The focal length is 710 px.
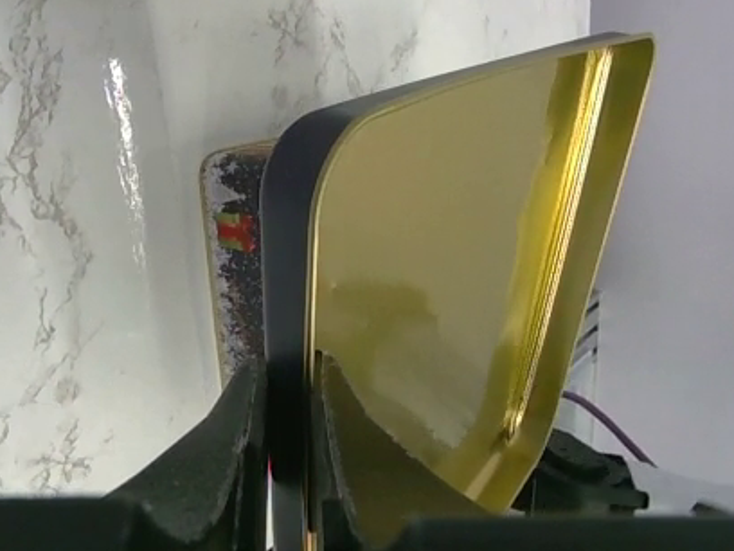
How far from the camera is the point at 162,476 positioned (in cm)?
8.0

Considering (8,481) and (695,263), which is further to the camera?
(695,263)

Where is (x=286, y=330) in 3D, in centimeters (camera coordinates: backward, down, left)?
(-12.6, 1.0, 1.4)

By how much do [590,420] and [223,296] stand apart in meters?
0.660

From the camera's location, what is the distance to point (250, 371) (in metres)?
0.125

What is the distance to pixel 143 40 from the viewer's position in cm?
31.8

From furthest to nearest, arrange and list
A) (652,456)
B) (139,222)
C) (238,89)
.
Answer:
(652,456)
(238,89)
(139,222)

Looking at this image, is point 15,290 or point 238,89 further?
point 238,89

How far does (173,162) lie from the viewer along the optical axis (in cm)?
34.4

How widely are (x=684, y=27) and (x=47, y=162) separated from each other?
634 mm

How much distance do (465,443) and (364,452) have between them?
0.652ft

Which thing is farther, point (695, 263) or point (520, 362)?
point (695, 263)

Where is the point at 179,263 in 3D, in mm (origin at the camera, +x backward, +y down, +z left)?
(-356, -6, 97)

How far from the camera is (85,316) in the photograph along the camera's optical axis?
12.52 inches

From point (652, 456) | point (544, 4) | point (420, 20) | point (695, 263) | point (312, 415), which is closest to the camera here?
point (312, 415)

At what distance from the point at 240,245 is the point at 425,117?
18.9cm

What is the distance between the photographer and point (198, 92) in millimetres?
348

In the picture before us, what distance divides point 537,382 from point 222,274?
165 mm

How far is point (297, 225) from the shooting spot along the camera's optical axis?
0.119 metres

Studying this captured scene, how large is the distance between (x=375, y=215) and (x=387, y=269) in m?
0.019

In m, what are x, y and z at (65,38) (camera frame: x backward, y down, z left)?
(-0.288, -0.101, 0.128)

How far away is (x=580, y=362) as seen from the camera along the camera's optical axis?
83.4 cm

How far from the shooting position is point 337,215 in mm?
159
